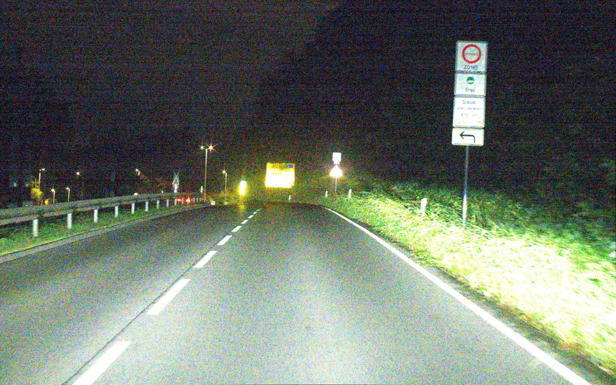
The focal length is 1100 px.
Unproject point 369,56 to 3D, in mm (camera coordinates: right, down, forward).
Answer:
(3841, -7909, 66194)

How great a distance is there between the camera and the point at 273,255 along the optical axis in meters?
20.7

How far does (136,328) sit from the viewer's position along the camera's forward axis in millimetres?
10928

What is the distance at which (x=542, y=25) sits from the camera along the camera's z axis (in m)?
29.0

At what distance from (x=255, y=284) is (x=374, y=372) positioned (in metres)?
6.73

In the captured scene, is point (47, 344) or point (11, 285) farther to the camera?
point (11, 285)

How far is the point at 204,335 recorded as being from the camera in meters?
10.5

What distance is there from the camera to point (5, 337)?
10430mm

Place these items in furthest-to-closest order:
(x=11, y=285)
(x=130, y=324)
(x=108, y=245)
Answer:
(x=108, y=245), (x=11, y=285), (x=130, y=324)

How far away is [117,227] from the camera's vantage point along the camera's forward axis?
102 ft

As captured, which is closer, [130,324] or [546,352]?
[546,352]

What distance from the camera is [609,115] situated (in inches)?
599

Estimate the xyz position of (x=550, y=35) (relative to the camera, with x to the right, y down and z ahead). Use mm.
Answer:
(6184, -3840, 27817)

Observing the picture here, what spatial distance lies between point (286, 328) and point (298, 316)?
0.93m

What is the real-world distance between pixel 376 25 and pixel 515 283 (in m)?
52.2

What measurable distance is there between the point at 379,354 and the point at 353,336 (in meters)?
1.09

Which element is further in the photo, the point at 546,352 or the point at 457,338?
the point at 457,338

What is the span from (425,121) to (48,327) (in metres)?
20.0

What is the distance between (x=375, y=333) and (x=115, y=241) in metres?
15.9

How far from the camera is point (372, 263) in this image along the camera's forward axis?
18.9m

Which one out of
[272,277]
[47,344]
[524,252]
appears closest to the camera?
[47,344]

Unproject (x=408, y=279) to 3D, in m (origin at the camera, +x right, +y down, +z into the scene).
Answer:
(1.51, 1.33, 16.16)

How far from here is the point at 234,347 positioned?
9.75m
